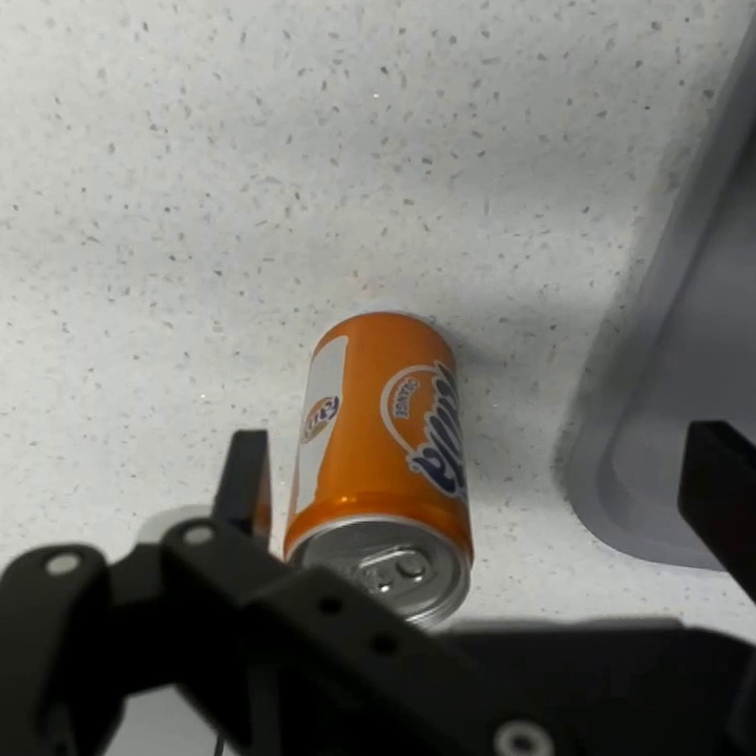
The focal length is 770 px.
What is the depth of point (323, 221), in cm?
26.9
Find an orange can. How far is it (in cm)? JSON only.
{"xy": [379, 507], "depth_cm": 21.0}
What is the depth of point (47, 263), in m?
0.288
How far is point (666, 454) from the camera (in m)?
0.320
